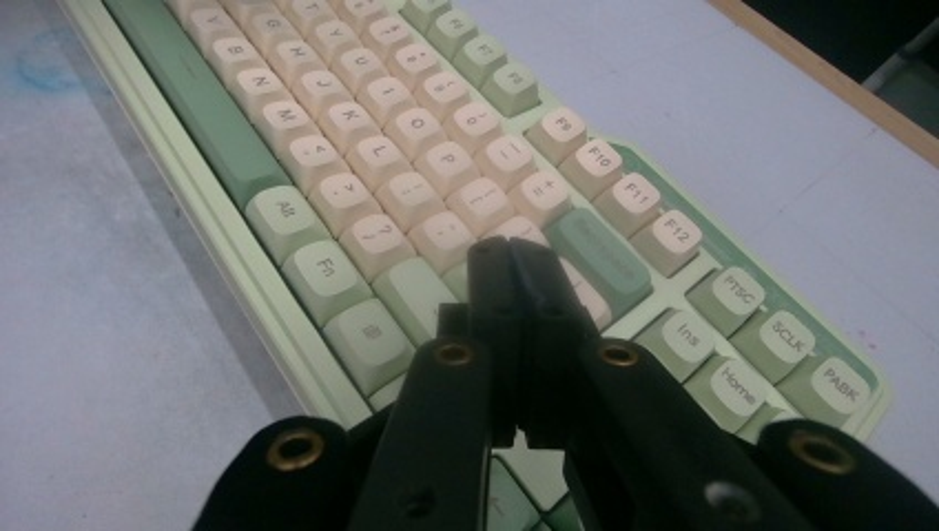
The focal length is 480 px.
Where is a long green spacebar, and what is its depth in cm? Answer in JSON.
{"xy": [249, 171], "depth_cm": 14.7}
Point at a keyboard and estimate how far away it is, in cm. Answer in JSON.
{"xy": [364, 142], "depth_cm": 16.2}
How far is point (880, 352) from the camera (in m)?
0.21
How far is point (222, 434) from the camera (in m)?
0.13
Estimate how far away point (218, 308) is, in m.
0.15
